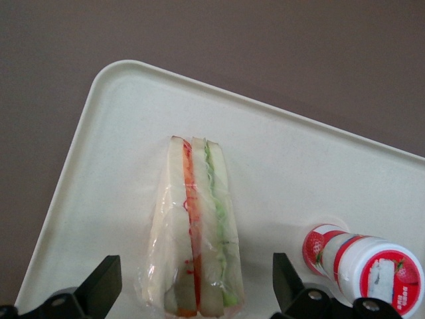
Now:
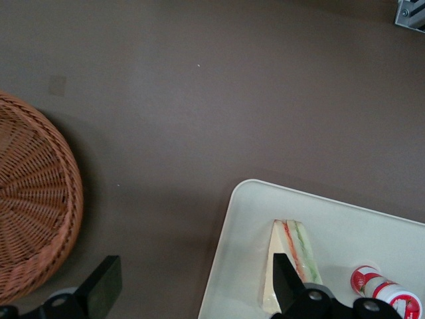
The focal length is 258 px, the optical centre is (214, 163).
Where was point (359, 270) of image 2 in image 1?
[316, 229]
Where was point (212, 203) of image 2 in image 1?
[63, 102]
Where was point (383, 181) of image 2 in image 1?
[352, 87]
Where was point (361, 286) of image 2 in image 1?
[318, 253]
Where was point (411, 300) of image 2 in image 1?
[403, 261]
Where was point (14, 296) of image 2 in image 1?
out of view
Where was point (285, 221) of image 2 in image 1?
[189, 140]
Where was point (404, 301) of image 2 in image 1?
[390, 263]
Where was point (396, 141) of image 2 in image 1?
[369, 29]
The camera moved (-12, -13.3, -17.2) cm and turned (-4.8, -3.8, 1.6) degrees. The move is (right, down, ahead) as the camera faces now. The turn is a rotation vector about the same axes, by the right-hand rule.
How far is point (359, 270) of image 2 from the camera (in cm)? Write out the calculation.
In image 1: (316, 229)
Lens distortion: small
With the camera's turn undone = (316, 229) rotated by (4.8, 3.8, -1.6) degrees = (336, 205)
Shift in y = 205 − 270 = -65 px
Pixels from centre = 205 − 163 = 42 px
Depth = (focal length × move down − pixels from centre × move ahead) / shift = (258 × (-13.3) − 42 × (-17.2)) / (-65) = (-3431.4 − (-722.4)) / (-65) = -2709 / (-65) = 41.7 cm
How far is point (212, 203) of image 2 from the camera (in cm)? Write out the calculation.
In image 1: (63, 102)
Lens distortion: small
With the camera's turn undone = (63, 102) rotated by (4.8, 3.8, -1.6) degrees = (80, 85)
Shift in x = 80 − 212 = -132 px
Pixels from centre = 80 − 214 = -134 px
Depth = (focal length × move right − pixels from centre × move ahead) / shift = (258 × (-12) − (-134) × (-17.2)) / (-132) = (-3096 − 2304.8) / (-132) = -5400.8 / (-132) = 40.9 cm
